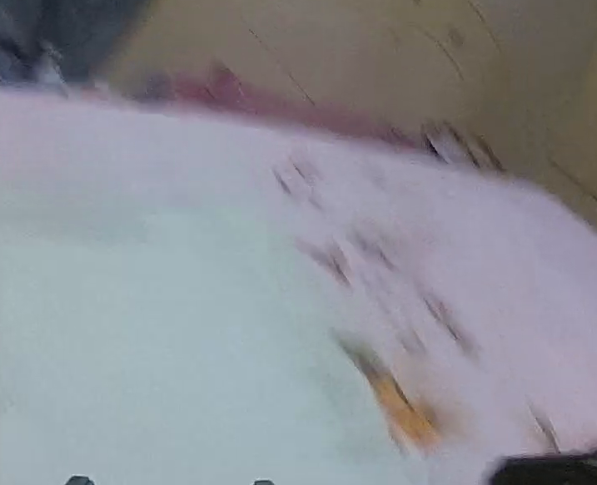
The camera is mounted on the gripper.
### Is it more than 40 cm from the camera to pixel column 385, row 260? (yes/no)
Yes

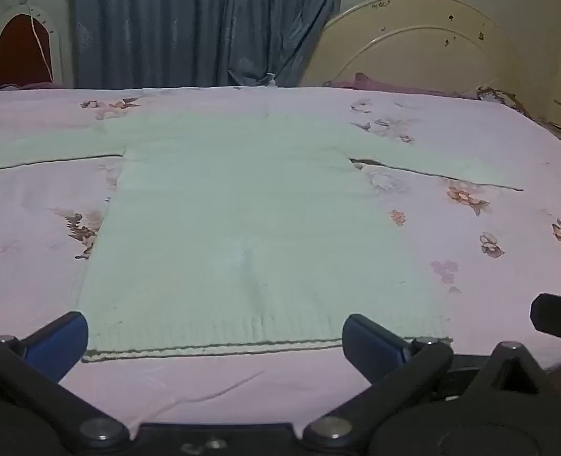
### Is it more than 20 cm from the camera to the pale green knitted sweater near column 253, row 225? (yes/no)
Yes

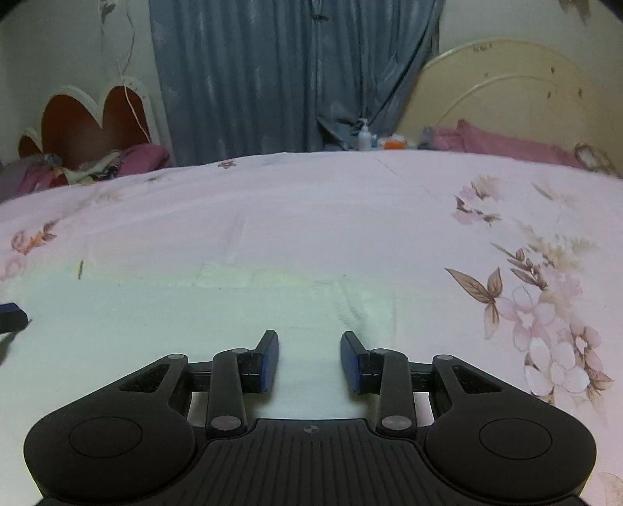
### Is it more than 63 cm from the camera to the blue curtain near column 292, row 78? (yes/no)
Yes

